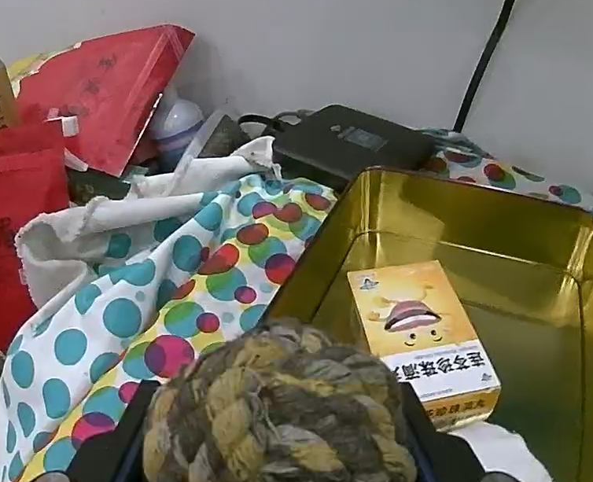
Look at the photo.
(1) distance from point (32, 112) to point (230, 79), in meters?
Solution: Straight line: 0.216 meters.
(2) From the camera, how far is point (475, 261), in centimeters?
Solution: 29.3 centimeters, roughly.
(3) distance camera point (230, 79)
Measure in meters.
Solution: Maybe 0.494 meters.
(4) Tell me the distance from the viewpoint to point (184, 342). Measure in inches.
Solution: It's roughly 10.2 inches from the lens.
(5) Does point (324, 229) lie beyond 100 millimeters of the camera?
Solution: yes
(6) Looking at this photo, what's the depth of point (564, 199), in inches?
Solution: About 14.0 inches from the camera.
